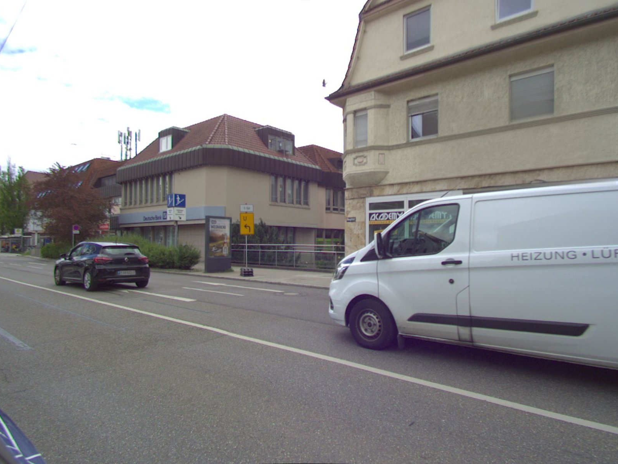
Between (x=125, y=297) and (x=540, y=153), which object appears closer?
(x=125, y=297)

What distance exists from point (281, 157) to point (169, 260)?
16163mm

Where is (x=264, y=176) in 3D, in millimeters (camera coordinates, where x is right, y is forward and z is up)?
(-3575, 30685, 4254)

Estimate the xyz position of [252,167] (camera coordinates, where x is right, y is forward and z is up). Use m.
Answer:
(-4.35, 29.32, 4.79)

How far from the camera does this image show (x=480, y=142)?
12.2 m

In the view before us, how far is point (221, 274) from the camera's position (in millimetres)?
18011

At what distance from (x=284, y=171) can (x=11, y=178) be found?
1845 inches

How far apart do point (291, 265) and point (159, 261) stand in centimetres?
1343

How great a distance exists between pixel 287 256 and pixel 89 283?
15076 millimetres

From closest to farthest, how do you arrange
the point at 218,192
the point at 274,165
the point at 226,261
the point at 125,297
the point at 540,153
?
the point at 125,297 < the point at 540,153 < the point at 226,261 < the point at 218,192 < the point at 274,165

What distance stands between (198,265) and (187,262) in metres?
0.88

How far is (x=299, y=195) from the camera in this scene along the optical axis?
113 feet

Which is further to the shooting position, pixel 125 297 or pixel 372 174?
pixel 372 174

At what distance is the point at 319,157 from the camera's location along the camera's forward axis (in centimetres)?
4052

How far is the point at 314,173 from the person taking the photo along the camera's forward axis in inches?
1373

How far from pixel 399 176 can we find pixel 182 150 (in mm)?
21527

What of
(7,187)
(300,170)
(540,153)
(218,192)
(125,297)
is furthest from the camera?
(7,187)

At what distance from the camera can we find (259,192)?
99.4 ft

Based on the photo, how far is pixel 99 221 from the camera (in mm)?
34983

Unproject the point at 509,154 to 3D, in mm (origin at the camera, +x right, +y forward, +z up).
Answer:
(6059, 11669, 2286)

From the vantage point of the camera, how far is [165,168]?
3085 centimetres

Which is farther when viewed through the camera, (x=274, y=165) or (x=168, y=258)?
(x=274, y=165)

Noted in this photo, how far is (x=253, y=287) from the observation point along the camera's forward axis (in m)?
13.2
